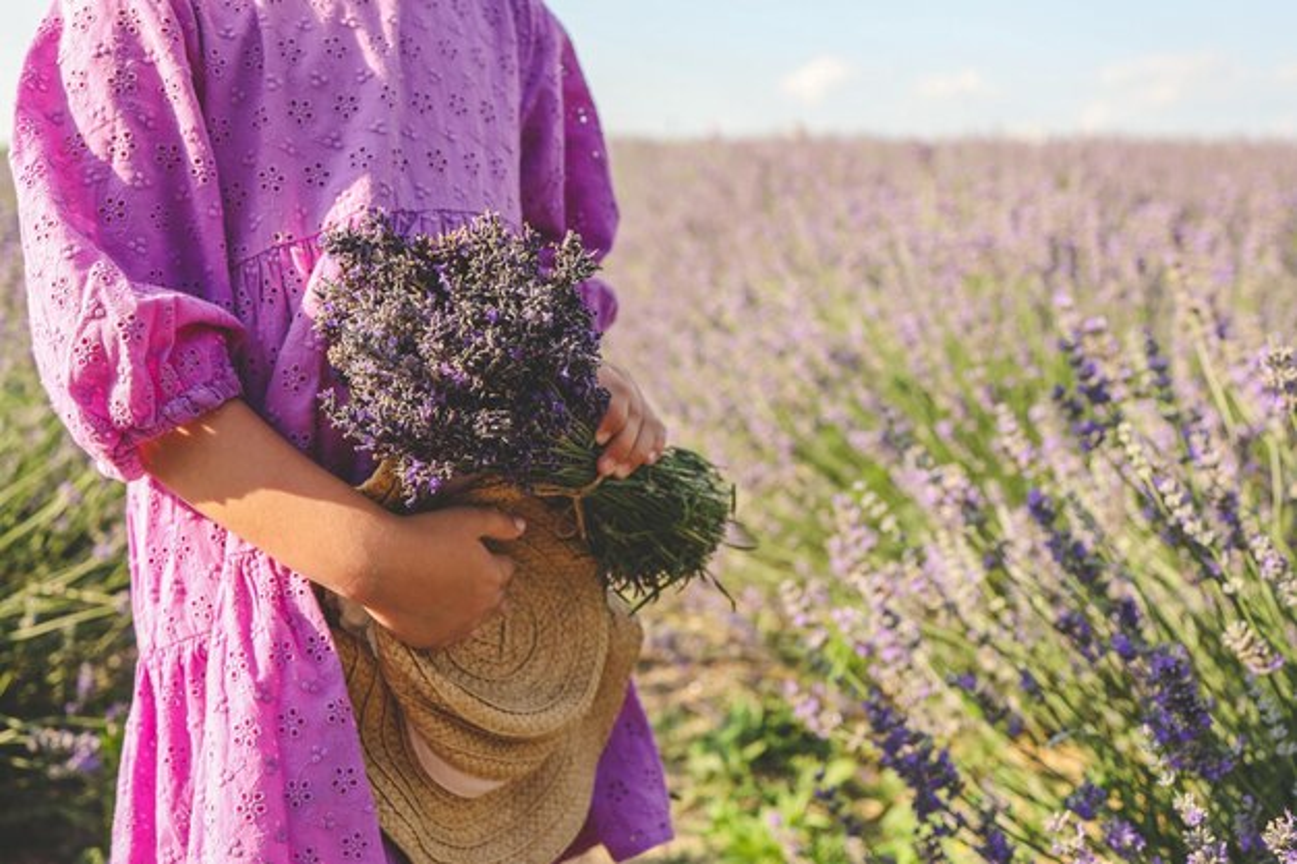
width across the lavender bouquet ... 152 millimetres.
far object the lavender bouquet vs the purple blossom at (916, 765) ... The purple blossom.
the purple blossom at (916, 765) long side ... 99 millimetres.
